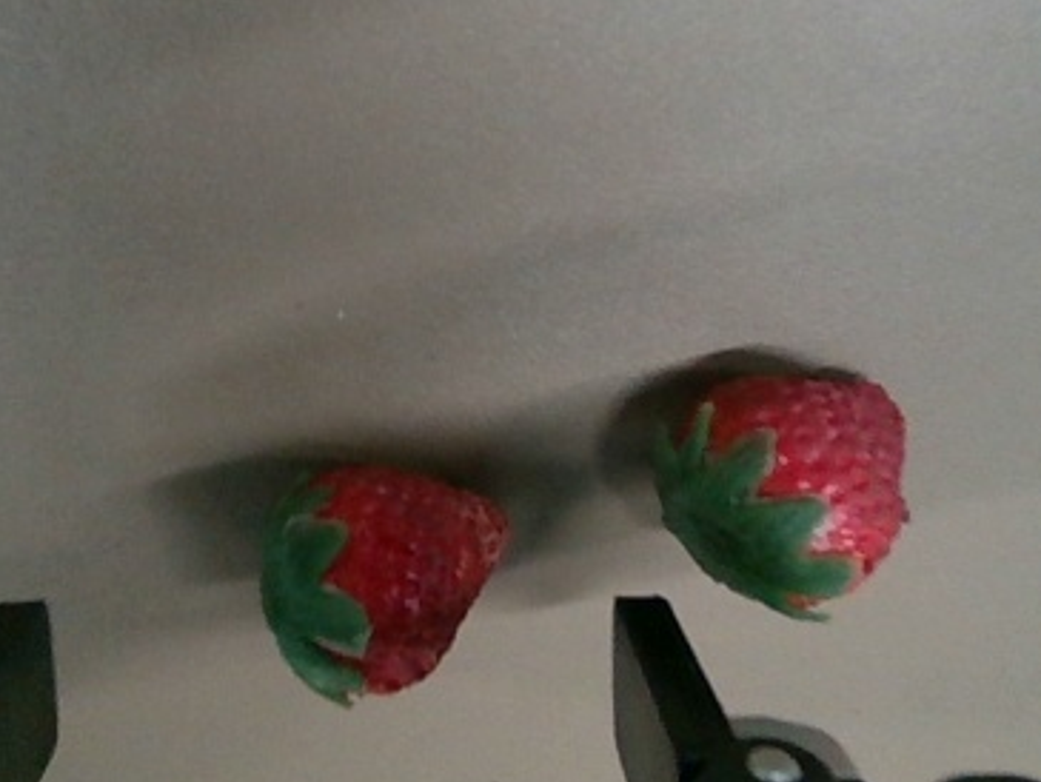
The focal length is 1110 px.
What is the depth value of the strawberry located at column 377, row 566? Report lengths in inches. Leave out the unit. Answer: 5.7
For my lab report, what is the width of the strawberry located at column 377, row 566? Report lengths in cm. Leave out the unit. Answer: 2.9
